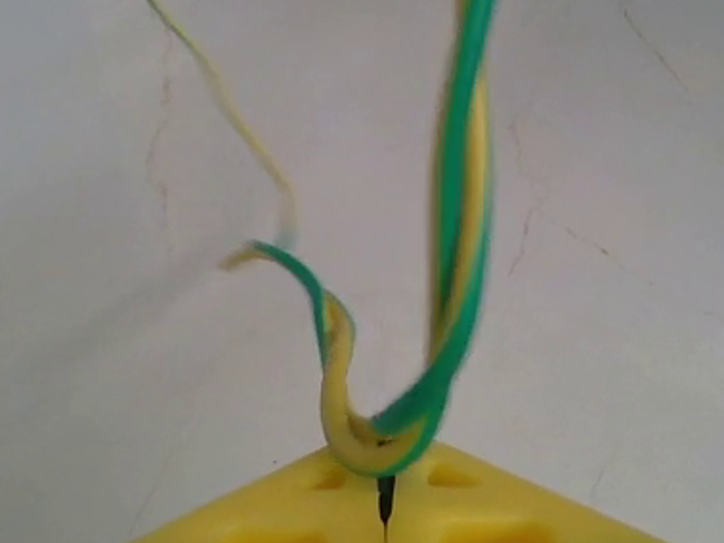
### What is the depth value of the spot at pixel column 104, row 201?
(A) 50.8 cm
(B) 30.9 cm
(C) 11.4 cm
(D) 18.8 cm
B

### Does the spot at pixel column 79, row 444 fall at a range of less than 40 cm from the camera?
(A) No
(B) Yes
B

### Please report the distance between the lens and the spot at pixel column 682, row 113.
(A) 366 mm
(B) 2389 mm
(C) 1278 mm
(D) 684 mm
A

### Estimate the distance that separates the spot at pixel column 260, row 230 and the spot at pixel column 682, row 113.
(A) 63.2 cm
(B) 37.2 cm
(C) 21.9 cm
C

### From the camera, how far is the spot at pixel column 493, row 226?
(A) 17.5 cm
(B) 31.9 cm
B

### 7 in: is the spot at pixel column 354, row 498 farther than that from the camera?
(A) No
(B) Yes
A

